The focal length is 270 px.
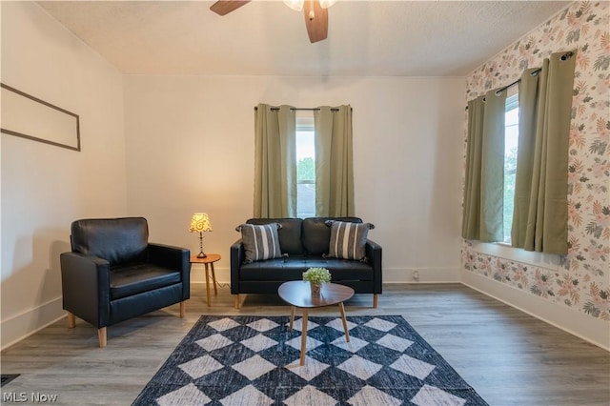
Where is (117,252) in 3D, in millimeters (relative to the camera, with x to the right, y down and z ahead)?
(-1783, 467, 2596)

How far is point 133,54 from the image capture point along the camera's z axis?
310 centimetres

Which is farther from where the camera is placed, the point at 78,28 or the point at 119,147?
the point at 119,147

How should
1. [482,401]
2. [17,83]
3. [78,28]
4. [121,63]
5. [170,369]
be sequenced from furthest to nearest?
[121,63], [78,28], [17,83], [170,369], [482,401]

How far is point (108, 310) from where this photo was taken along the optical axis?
208cm

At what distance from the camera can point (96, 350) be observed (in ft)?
6.81

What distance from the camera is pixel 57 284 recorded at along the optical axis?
8.48 ft

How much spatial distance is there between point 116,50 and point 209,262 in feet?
8.40

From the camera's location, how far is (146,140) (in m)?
3.66

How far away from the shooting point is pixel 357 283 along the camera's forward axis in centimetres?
278

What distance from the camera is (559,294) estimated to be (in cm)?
244

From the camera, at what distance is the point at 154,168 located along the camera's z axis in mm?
3672

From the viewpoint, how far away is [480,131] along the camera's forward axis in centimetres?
326

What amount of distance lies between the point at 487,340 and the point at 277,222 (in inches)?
90.8

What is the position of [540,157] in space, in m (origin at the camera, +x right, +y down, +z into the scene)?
(2.13, -0.41, 2.46)

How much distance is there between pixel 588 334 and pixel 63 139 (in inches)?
196

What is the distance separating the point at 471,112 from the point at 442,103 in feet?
1.32

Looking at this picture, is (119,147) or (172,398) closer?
(172,398)

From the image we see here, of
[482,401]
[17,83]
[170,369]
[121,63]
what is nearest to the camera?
[482,401]

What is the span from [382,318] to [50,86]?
3.80 meters

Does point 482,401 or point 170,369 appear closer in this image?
point 482,401

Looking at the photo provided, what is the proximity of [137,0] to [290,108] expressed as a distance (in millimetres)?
1837

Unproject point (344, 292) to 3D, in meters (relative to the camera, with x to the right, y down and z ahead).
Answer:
(0.31, 0.70, 2.15)
